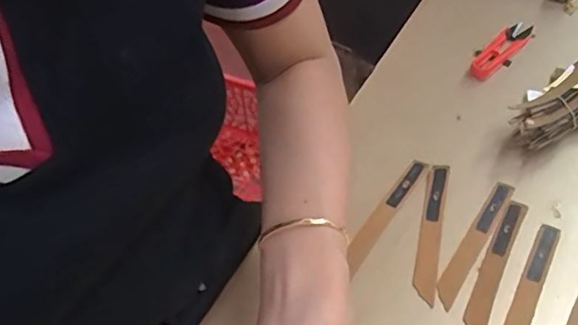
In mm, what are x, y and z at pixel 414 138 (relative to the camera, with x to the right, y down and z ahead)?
(114, -22, 482)

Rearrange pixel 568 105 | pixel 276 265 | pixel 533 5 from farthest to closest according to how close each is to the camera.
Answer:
1. pixel 533 5
2. pixel 568 105
3. pixel 276 265

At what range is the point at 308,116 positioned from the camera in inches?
13.80

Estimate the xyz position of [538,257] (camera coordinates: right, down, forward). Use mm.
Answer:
(186, 70, 374)

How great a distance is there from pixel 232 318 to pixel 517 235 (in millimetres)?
218

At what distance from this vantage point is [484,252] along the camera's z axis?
385 millimetres

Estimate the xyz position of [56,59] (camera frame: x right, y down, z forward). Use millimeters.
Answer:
(-82, -36, 229)

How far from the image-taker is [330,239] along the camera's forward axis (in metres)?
0.296

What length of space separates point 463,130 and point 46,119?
1.146ft

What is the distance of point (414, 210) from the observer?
422 mm

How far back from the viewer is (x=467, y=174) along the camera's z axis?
0.440 meters

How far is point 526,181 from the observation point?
0.426 m

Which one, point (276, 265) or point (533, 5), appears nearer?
point (276, 265)

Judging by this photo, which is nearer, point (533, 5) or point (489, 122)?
point (489, 122)

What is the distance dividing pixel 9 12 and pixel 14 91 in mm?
28

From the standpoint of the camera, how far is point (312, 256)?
0.936 ft

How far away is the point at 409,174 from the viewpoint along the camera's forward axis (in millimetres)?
448

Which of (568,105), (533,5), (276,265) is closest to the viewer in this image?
(276,265)

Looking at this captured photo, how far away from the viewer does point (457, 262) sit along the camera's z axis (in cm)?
38.4

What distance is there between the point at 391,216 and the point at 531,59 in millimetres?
257

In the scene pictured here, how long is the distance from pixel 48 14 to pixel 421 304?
26.8 centimetres

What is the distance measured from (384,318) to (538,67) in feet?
1.079
